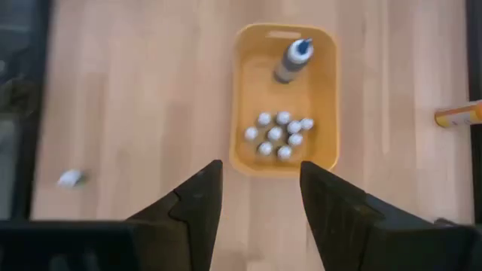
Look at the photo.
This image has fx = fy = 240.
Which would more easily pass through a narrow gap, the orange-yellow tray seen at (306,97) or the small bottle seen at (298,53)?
the small bottle
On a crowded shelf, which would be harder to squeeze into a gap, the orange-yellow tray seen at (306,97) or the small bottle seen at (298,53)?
the orange-yellow tray
